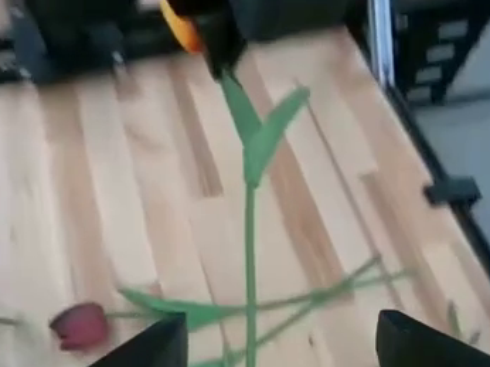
Prompt: In the wrist view, how should the gripper be shifted to sit in line with the broad leaf at 262,142 (mm)?
Response: Left: 0mm, then up: 23mm.

Prompt: Check the distance from my fingertips to the stem at 249,320. Give it in mm.
Response: 323mm.

Prompt: Which way to the maroon tulip from the tool tip, left or right?
Response: Left.

Prompt: What's the along-axis gap between the gripper tips and the broad leaf at 262,142 (mm)?
Response: 189mm.

